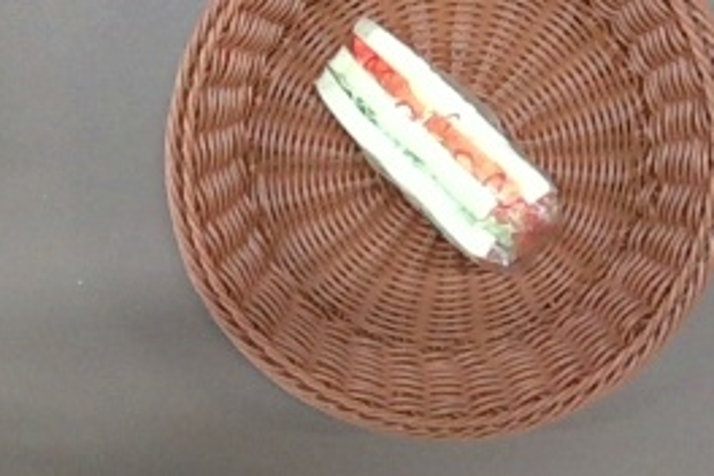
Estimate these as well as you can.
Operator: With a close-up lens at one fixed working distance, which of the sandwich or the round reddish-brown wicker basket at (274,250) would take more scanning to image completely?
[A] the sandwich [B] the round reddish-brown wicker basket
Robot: B
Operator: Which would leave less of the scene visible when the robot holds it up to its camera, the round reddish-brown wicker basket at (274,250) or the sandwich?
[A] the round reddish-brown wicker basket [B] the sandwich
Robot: A
